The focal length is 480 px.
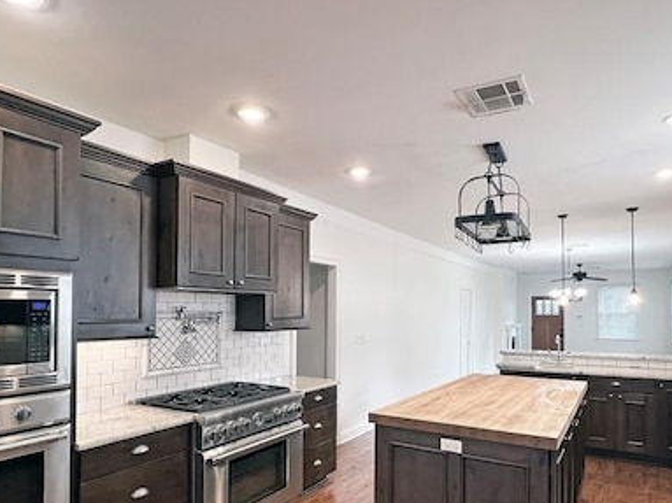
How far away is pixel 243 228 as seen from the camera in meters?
3.66

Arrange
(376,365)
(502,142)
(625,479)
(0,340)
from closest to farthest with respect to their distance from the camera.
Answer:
(0,340), (502,142), (625,479), (376,365)

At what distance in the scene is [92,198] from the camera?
2876 mm

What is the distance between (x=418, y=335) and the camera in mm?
7392

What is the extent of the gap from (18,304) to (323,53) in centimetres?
174

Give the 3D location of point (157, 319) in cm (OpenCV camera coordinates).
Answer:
(-123, 50, 343)

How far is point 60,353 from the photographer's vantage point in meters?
2.25

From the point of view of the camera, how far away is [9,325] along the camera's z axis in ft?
6.98

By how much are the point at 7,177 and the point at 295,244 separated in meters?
2.39

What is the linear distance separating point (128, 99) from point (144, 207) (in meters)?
0.63

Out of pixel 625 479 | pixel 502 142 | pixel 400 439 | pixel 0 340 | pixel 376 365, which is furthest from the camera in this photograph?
pixel 376 365

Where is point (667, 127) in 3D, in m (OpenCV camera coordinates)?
(2.11, -0.78, 3.01)

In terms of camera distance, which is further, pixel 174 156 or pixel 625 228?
pixel 625 228

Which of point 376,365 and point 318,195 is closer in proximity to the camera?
point 318,195

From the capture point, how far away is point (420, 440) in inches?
99.2

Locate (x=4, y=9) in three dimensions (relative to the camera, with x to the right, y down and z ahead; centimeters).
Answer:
(-131, -95, 216)

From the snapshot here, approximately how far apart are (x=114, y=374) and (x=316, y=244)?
250 centimetres

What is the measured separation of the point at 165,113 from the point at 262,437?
7.14 ft

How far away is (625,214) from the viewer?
221 inches

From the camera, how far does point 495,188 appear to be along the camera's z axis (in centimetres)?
420

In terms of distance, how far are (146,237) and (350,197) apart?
91.3 inches

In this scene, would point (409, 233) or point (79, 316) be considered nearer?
point (79, 316)

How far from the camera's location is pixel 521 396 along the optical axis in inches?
126
